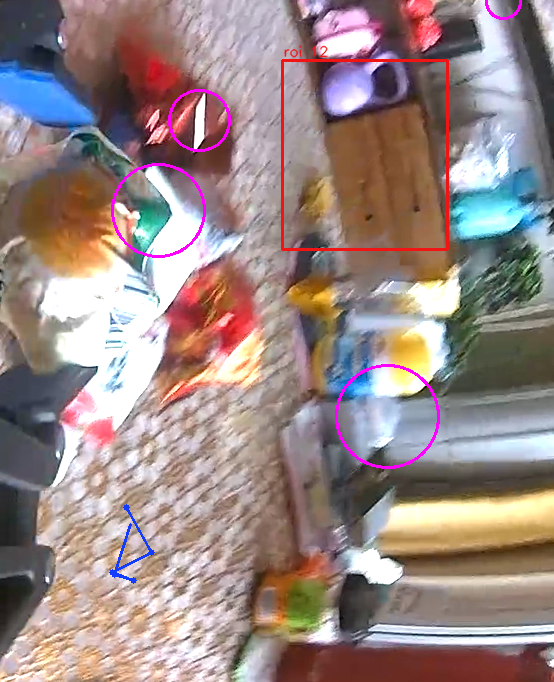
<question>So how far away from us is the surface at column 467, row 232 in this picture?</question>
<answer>1.639 meters.</answer>
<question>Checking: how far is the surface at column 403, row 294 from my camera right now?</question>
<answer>0.494 meters.</answer>
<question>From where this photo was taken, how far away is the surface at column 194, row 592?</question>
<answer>0.358 meters.</answer>
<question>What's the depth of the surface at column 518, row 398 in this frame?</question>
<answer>1.592 meters.</answer>
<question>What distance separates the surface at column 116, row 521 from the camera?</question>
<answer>0.299 meters.</answer>
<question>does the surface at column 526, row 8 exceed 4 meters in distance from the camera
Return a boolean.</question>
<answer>False</answer>
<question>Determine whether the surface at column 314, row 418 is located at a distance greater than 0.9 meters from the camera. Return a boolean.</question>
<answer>False</answer>
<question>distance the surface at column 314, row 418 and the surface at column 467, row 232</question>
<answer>1.294 meters.</answer>
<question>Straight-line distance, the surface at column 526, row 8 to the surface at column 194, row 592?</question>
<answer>1.876 meters.</answer>
